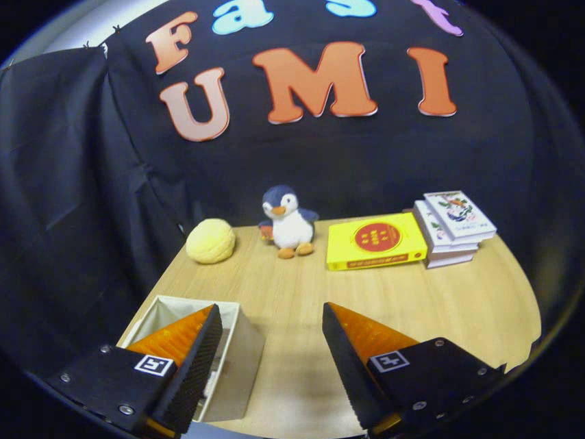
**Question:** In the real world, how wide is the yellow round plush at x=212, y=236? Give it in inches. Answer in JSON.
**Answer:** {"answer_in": 5.8}

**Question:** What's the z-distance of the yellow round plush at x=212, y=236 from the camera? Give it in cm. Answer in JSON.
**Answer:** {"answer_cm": 64.9}

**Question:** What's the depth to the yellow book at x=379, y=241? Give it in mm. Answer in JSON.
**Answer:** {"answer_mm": 529}

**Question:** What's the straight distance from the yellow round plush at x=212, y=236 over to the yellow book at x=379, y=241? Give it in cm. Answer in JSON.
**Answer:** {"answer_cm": 47.1}

